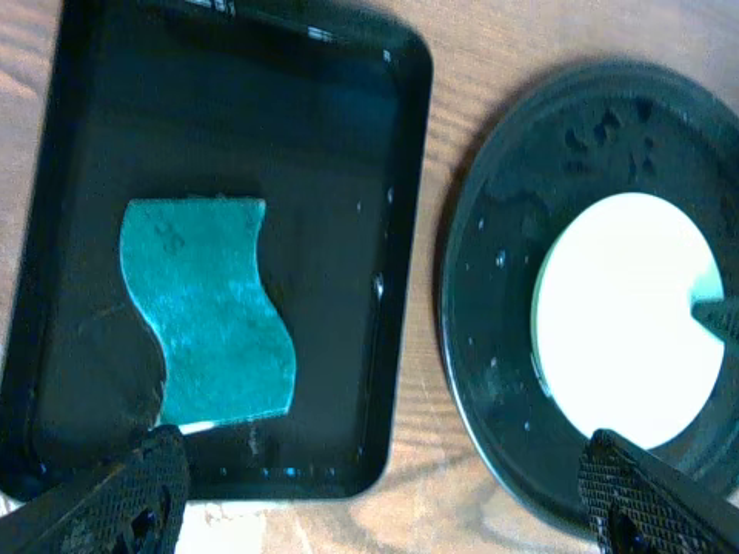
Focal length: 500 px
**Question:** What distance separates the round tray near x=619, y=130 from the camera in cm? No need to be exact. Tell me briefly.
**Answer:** 38 centimeters, roughly.

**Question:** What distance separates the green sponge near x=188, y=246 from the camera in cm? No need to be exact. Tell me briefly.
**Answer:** 27 centimeters, roughly.

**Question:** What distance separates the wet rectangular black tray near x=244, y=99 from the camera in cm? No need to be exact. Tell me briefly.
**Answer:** 29 centimeters, roughly.

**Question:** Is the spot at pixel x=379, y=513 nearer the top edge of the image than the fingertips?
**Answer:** No.

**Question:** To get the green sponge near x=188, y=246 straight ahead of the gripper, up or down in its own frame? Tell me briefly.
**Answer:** Move the gripper down.

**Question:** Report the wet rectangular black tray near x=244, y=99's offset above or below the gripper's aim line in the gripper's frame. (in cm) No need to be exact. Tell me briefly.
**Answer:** Target offset 4 centimeters up.

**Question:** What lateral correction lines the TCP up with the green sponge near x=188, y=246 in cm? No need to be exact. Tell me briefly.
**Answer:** Best guess: 11 centimeters left.

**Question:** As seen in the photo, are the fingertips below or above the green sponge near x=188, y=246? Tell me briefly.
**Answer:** In the photo, the fingertips are below the green sponge near x=188, y=246.

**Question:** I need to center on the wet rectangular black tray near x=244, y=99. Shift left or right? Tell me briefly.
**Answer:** Left.

